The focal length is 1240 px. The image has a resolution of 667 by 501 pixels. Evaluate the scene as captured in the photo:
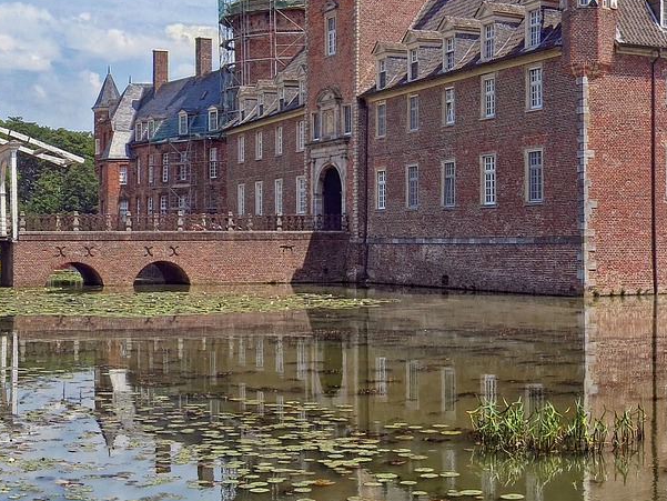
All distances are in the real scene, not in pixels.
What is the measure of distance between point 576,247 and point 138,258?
15.8 metres

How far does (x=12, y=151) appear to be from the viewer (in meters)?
40.2

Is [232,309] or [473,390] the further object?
[232,309]

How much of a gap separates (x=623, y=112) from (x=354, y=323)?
12.4 metres

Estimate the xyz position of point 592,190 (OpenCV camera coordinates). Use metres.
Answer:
(6.86, -1.62, 32.92)

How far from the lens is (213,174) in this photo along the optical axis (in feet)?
211

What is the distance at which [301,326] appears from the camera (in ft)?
81.3

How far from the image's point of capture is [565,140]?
33.6 m

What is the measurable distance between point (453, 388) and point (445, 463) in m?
4.56

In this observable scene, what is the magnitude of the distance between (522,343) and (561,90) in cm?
1491

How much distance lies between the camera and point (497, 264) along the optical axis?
36709 millimetres

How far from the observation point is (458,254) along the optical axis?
3867 centimetres

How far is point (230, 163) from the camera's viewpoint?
201 feet

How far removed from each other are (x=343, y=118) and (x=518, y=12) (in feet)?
37.5

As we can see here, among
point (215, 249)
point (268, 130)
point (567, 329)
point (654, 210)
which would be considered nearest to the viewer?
point (567, 329)

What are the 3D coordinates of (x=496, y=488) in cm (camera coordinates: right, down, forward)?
(123, 178, 945)

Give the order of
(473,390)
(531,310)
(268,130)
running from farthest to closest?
(268,130), (531,310), (473,390)

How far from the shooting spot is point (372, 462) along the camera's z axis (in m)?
10.4

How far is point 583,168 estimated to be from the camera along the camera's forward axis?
3278cm

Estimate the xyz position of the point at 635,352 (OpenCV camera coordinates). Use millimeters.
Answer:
(4566, 1525, 18936)

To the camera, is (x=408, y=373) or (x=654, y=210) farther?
(x=654, y=210)

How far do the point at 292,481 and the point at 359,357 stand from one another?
889cm
